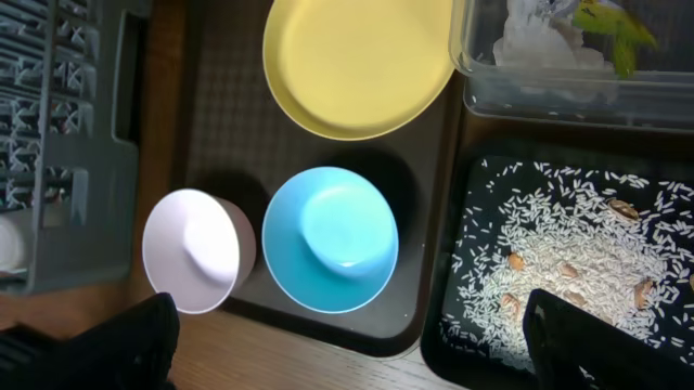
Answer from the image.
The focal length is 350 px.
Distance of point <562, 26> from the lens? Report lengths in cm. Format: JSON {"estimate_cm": 22.2}
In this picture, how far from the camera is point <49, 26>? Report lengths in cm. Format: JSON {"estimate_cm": 32.9}
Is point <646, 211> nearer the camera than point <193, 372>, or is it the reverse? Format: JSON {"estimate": "point <646, 211>"}
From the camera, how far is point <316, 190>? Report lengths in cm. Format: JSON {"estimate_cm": 32.1}
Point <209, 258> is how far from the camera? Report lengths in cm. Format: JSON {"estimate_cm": 37.7}
